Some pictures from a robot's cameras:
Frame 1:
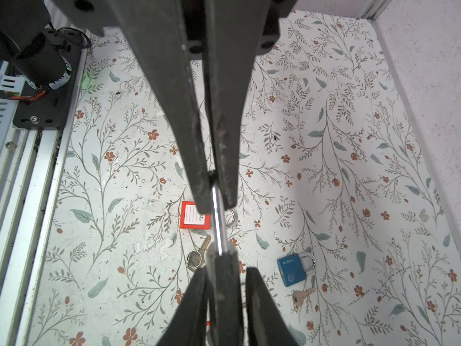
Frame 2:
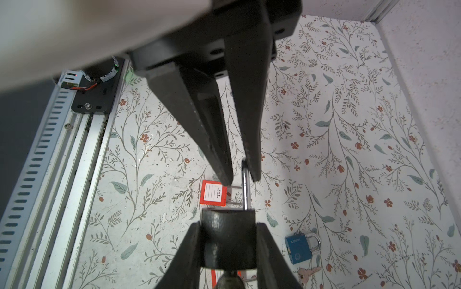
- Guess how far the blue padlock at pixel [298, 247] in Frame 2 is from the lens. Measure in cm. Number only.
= 27.5
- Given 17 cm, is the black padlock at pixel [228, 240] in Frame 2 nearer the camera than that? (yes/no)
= Yes.
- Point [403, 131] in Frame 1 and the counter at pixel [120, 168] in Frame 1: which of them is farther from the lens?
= point [403, 131] in Frame 1
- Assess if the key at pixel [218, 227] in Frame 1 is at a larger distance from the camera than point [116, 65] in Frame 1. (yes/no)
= No.
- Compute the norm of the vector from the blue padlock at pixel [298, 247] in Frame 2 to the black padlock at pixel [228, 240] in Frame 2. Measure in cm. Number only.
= 25.2
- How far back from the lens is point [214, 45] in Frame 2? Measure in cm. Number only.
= 7.6
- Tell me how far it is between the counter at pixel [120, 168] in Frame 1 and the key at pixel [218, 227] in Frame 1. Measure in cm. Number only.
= 30.3
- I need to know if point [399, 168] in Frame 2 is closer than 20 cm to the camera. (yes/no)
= No.
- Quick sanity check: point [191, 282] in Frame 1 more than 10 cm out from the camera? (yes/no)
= No.
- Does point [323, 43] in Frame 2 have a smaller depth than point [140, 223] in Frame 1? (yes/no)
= No.
